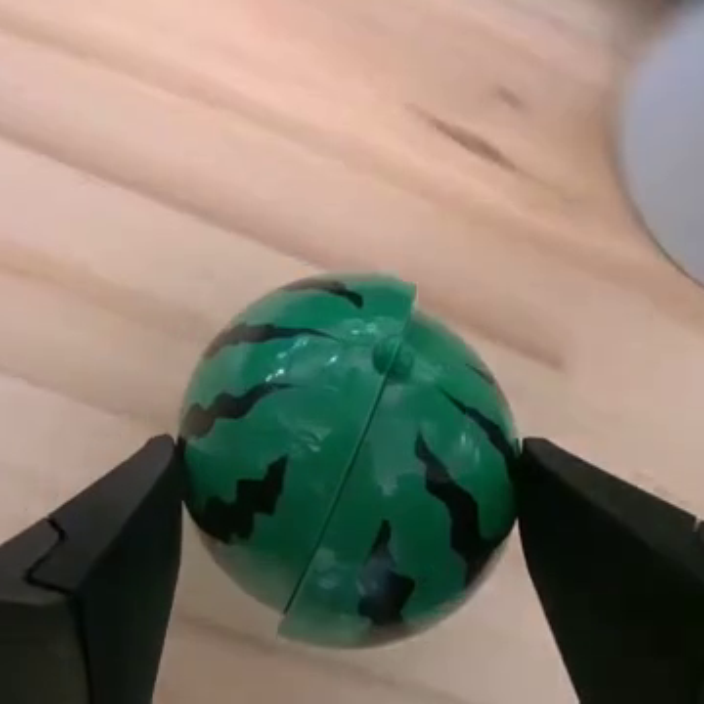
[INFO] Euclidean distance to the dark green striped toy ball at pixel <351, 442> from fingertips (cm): 2.0
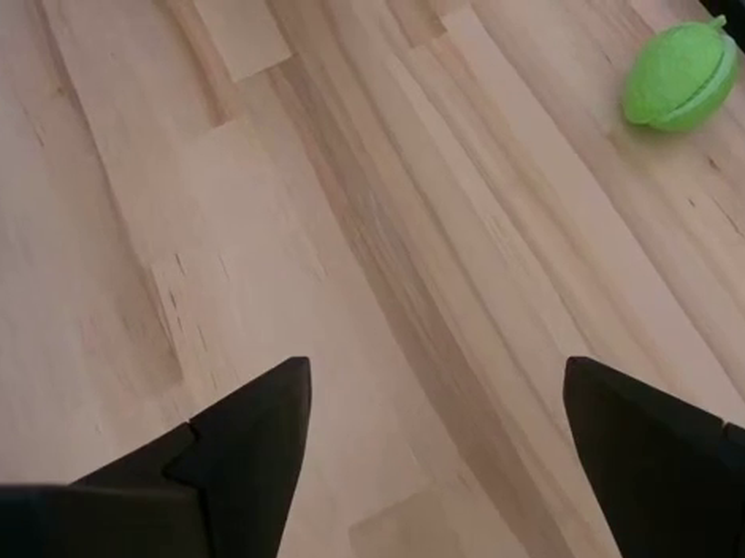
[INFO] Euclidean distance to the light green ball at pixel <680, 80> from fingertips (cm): 25.3
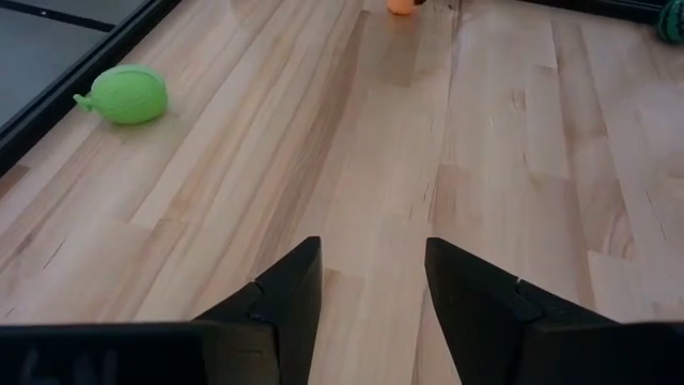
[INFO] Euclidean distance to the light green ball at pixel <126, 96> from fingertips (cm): 33.3
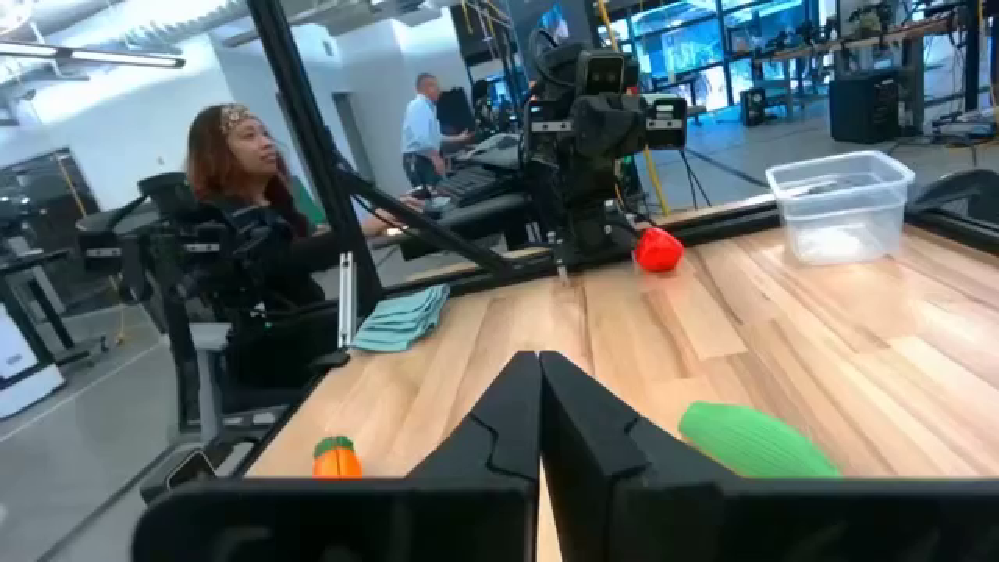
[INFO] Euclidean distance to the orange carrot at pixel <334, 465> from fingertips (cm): 32.1
